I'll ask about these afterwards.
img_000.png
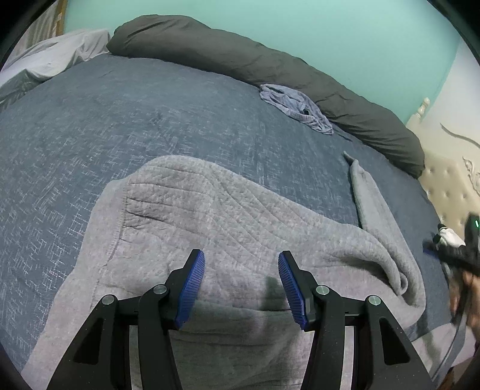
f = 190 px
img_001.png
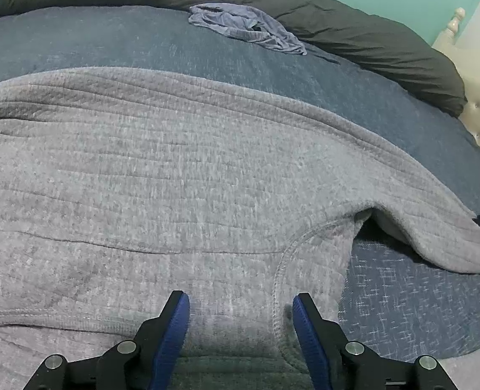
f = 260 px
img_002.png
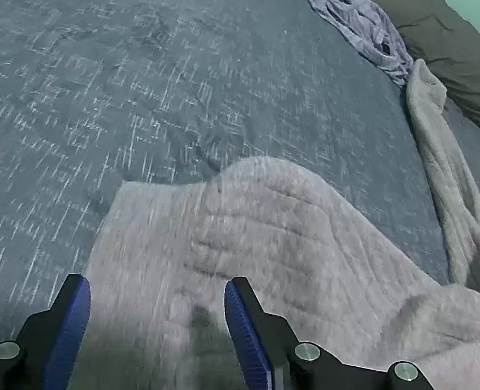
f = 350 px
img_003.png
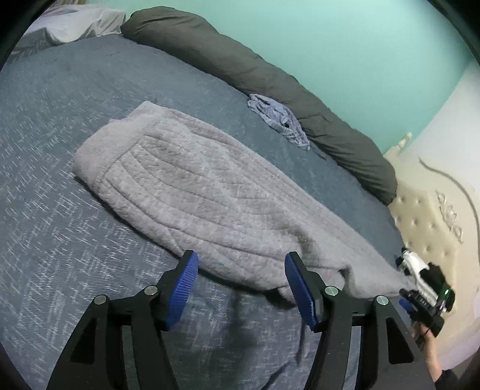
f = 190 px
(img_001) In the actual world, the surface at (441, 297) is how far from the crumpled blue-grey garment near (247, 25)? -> Roughly 66.5 cm
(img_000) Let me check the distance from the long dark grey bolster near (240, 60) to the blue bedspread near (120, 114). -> Roughly 49.9 cm
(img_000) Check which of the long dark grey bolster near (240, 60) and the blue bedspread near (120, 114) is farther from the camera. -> The long dark grey bolster
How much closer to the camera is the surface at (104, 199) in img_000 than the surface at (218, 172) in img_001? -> 6.5 cm
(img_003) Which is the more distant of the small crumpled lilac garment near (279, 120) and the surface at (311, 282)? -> The small crumpled lilac garment near (279, 120)
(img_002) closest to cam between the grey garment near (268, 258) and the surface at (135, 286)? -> The surface at (135, 286)
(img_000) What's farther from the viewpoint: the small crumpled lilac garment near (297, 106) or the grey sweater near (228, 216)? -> The small crumpled lilac garment
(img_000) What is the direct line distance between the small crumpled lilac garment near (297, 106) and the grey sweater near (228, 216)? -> Roughly 55.0 cm
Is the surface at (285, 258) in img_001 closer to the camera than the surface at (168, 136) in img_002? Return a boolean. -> True
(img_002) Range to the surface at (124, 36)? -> Roughly 25.3 cm
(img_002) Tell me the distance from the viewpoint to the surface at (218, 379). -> Roughly 12.5 cm
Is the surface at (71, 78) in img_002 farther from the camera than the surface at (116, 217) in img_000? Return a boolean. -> True
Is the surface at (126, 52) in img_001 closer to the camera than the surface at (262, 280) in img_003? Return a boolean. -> False
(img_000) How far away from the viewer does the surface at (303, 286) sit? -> Roughly 7.8 cm
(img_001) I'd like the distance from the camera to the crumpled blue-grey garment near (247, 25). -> Roughly 54.3 cm
